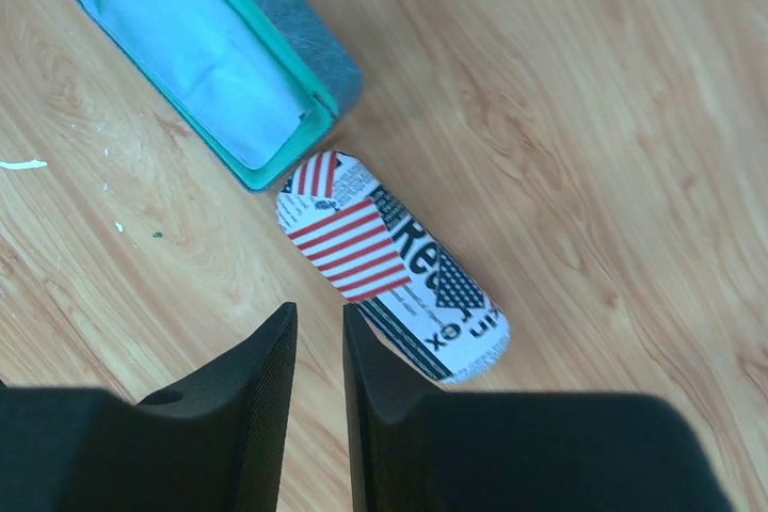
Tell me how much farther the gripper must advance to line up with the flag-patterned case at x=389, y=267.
Approximately 0.075 m.
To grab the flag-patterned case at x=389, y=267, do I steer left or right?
For the flag-patterned case at x=389, y=267, it's right.
